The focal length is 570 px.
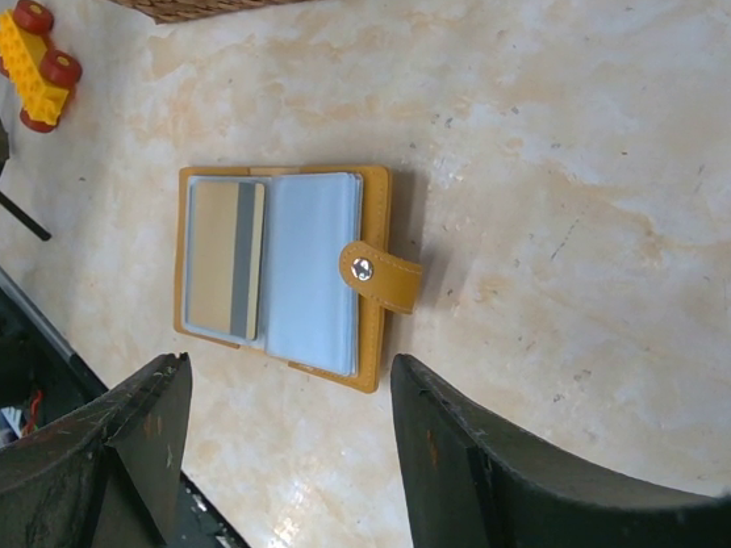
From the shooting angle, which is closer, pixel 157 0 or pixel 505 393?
pixel 505 393

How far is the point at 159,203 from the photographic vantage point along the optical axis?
0.37 meters

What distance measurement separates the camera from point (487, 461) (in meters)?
0.08

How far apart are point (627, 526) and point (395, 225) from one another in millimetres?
226

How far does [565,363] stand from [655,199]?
6.8 centimetres

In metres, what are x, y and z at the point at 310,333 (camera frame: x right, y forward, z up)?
(-0.027, 0.277, -0.029)

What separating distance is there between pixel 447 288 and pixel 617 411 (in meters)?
0.08

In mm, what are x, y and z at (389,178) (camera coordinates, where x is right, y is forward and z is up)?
(10, 252, 42)

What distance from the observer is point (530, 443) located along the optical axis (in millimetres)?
91

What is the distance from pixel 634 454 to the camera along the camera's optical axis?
21.7 cm

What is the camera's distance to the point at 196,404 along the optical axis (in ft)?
1.17

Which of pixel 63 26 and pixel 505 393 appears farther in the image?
pixel 63 26

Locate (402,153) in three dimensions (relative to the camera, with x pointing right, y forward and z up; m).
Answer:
(0.016, 0.265, 0.055)

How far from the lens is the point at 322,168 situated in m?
0.28

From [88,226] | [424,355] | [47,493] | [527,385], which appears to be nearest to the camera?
[47,493]

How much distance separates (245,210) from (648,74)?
0.634 feet

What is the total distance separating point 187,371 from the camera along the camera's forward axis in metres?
0.14

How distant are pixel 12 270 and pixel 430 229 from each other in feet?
1.42

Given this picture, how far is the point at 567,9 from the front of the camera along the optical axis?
0.22 meters

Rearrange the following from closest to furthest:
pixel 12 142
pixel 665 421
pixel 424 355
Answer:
pixel 665 421 → pixel 424 355 → pixel 12 142

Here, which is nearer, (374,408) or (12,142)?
(374,408)

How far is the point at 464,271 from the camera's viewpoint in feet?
0.82

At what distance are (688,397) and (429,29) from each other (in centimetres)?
17.8
